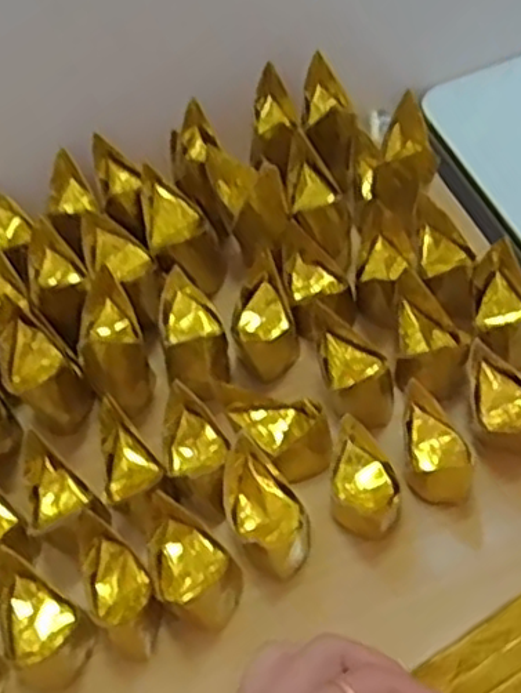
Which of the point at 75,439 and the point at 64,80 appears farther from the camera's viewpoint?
the point at 64,80

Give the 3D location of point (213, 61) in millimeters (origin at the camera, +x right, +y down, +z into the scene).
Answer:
(-27, -176, 544)

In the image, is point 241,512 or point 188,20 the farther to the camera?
point 188,20

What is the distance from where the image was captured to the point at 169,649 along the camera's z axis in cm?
35.3

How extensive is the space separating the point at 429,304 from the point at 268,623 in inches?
6.88

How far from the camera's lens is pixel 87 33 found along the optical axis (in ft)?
1.820

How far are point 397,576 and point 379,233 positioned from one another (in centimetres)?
18.6

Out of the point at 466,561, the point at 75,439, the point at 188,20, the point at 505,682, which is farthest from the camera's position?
the point at 188,20

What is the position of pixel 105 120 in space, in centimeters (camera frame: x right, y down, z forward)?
(-9.8, -14.4, 56.6)

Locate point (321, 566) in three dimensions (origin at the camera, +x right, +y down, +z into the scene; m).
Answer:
(0.028, 0.101, 0.362)

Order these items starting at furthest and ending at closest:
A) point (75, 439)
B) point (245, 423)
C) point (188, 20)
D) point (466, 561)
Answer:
point (188, 20) → point (75, 439) → point (245, 423) → point (466, 561)

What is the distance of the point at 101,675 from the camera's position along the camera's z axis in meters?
0.351

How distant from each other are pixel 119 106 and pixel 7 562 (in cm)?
32.3

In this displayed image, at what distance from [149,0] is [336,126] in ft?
0.503

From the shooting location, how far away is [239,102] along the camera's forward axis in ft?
1.798

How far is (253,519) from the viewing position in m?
0.363

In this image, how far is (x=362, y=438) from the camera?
0.366 metres

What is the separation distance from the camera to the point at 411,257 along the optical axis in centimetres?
43.9

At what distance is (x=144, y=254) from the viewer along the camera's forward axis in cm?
46.9

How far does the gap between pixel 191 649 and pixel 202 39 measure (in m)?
0.374

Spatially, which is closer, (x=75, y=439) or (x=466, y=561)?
(x=466, y=561)

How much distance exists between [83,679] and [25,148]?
35.4cm

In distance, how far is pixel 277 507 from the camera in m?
0.360
